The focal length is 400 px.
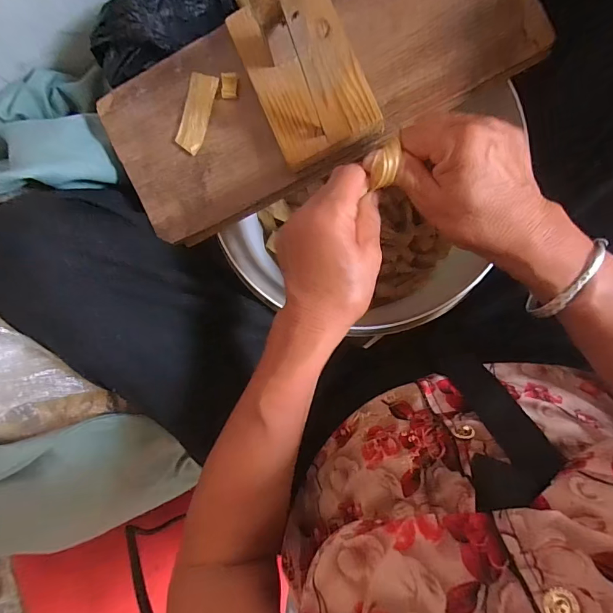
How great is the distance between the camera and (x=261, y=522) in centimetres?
27.2

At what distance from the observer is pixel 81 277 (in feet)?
0.980

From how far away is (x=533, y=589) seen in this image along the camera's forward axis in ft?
0.597

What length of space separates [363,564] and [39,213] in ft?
1.050

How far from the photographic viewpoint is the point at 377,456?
0.954 ft

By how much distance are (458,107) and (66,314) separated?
1.215 feet

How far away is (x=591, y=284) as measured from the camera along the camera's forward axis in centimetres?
25.4

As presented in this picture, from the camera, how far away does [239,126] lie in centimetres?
37.8

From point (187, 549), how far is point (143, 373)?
0.452ft

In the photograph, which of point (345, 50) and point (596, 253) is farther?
point (345, 50)

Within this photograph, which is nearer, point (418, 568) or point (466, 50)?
point (418, 568)

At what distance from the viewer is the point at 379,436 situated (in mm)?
296

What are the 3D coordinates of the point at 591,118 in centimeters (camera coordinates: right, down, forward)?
(23.2, -15.3, 32.6)

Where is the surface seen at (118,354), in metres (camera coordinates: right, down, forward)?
(-0.155, 0.040, 0.330)

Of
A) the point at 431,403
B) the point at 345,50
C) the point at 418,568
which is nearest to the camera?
the point at 418,568

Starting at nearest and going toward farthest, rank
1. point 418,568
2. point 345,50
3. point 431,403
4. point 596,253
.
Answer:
point 418,568, point 596,253, point 431,403, point 345,50

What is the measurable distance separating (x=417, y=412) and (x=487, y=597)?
12.3cm

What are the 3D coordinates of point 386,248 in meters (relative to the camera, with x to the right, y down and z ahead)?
(0.112, -0.081, 0.557)

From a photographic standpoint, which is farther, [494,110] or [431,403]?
[494,110]

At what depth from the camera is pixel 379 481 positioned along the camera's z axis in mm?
274

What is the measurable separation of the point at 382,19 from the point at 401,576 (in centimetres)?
42.4

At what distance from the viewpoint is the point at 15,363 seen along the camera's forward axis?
353mm

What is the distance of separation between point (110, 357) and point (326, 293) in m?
0.194
